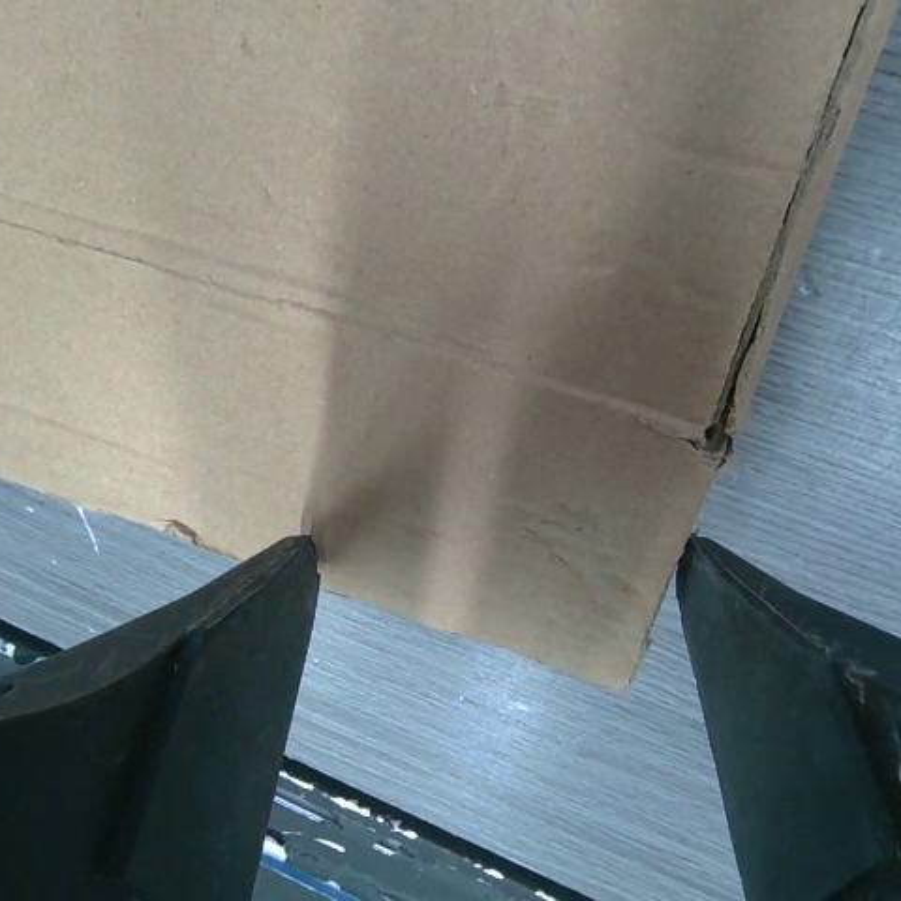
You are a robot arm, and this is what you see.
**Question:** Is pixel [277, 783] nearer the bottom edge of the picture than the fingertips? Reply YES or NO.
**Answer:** YES.

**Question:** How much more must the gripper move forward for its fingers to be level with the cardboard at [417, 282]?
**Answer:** 23 millimetres.

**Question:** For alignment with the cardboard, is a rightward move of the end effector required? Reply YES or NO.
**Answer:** NO.

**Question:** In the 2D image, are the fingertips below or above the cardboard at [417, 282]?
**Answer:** Below.

